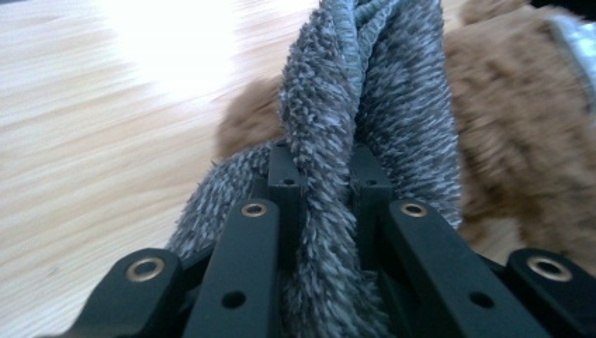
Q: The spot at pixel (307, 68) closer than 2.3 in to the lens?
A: no
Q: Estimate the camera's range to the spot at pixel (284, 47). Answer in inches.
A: about 12.5 in
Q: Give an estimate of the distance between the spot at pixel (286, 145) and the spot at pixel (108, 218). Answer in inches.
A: about 6.2 in
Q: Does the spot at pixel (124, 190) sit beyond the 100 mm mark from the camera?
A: yes
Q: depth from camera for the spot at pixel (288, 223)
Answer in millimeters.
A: about 85 mm
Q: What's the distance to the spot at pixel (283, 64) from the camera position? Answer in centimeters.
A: about 30.3 cm
